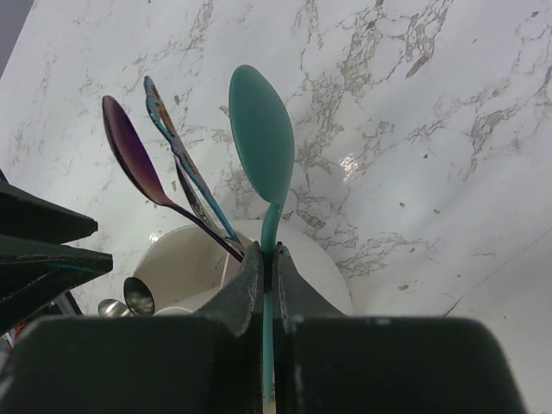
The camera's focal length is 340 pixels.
### Please compare the surface at (122, 213) and the surface at (408, 151) and say which is nearer to the camera.
Between the surface at (408, 151) and the surface at (122, 213), the nearer to the camera turns out to be the surface at (408, 151).

### Which is further off, the surface at (43, 39) or the surface at (329, 277)?
Depth comparison of the surface at (43, 39) and the surface at (329, 277): the farther is the surface at (43, 39).

### Does the gap between the lens and the surface at (57, 57) exceed 200 millimetres?
yes

### What is the distance between the camera and the surface at (362, 208)? Roughly is fine.
From where the picture was taken, the surface at (362, 208) is about 255 millimetres away.

### Range to the surface at (471, 193)? Roughly is fine.
The camera is separated from the surface at (471, 193) by 223 millimetres.

